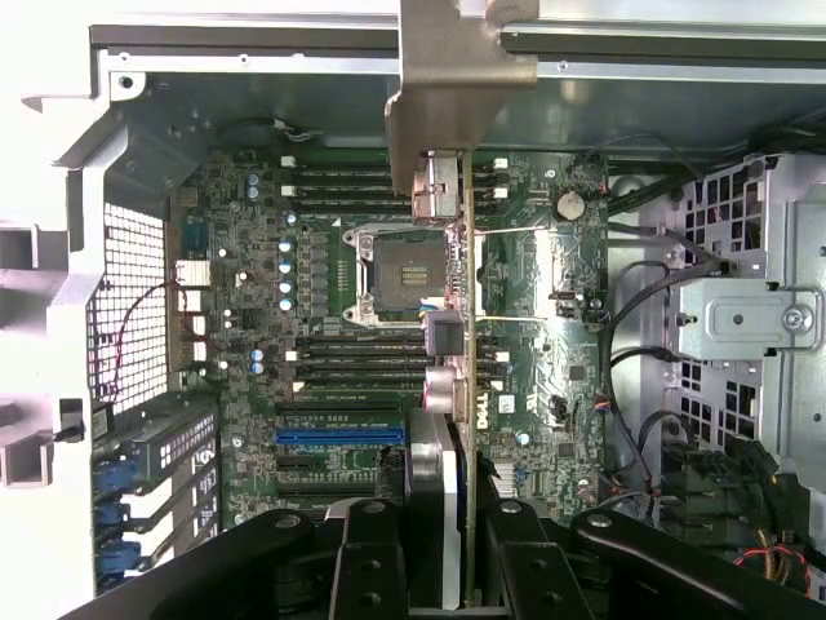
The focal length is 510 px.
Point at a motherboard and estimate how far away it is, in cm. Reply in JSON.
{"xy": [314, 274], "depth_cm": 36.3}
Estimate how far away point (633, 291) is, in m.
0.380
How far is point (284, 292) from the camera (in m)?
0.365
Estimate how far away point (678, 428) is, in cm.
38.6
